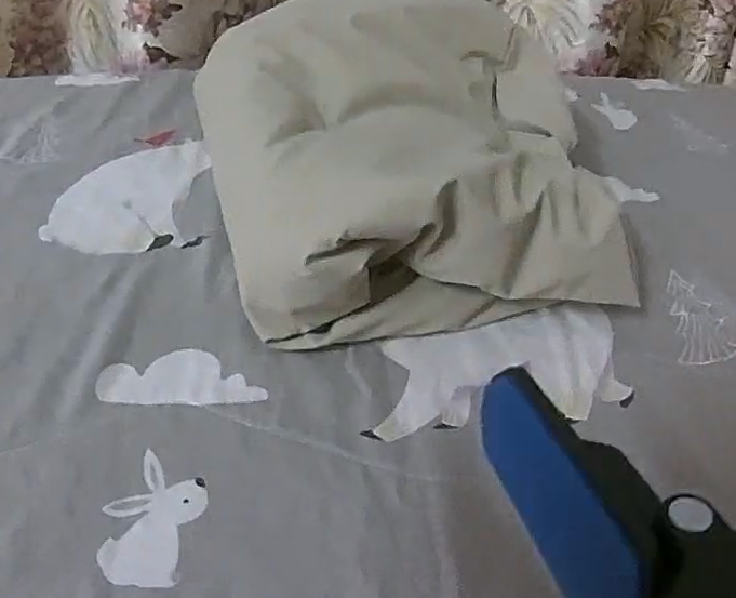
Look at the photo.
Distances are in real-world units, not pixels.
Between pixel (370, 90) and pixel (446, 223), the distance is thirteen centimetres.
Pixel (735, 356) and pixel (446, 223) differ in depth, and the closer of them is pixel (446, 223).
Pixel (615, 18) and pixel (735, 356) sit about forty-seven centimetres from each other.
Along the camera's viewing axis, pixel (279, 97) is thirty-six centimetres out.
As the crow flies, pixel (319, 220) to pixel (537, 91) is twenty-three centimetres.
